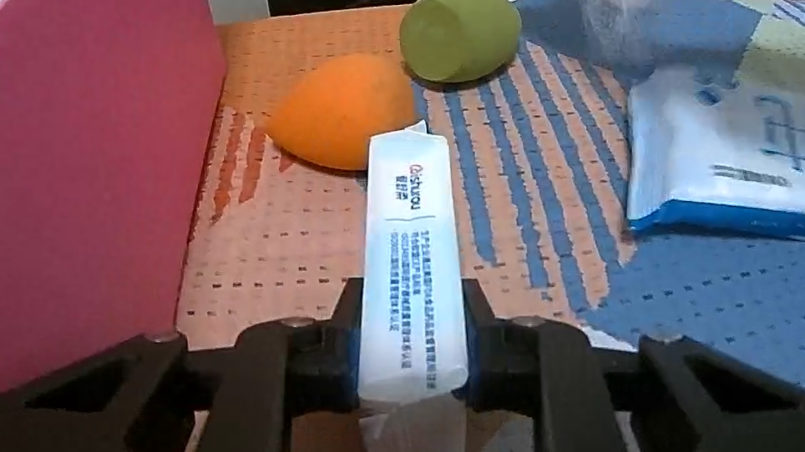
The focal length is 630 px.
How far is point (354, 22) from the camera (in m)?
0.307
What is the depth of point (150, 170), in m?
0.167
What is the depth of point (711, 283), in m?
0.166
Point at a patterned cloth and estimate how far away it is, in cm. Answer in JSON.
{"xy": [776, 318], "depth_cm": 15.3}
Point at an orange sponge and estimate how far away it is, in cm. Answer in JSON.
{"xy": [342, 122], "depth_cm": 20.0}
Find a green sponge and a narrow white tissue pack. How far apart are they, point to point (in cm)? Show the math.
Green sponge: at (461, 32), depth ≈ 23.8 cm
Narrow white tissue pack: at (411, 235), depth ≈ 14.0 cm
Gap in the image plane ≈ 6.7 cm
Depth gap = 23.8 - 14.0 = 9.8 cm
Distance = sqrt(gap in the image plane^2 + depth gap^2) = sqrt(6.7^2 + 9.8^2) = 11.9 cm
